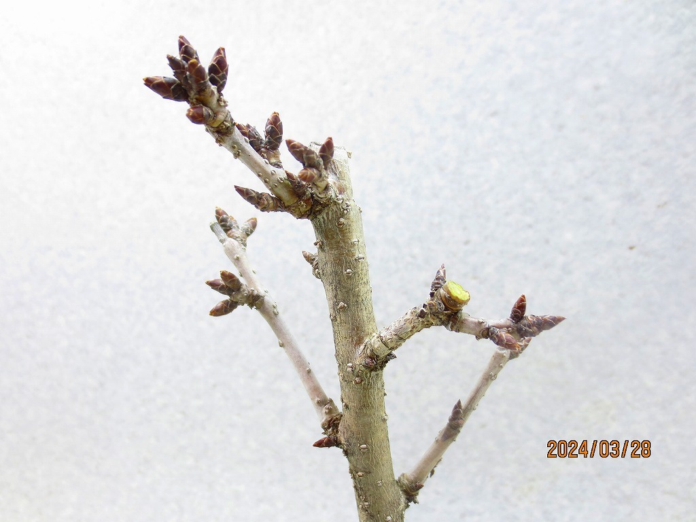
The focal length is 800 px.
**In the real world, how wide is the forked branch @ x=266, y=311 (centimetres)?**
1.4 centimeters

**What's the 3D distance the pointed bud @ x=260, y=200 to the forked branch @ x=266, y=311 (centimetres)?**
4.2 centimeters

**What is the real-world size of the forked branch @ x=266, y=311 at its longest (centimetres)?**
5.5 centimeters

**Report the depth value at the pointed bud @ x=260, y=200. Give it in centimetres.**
13.8 centimeters

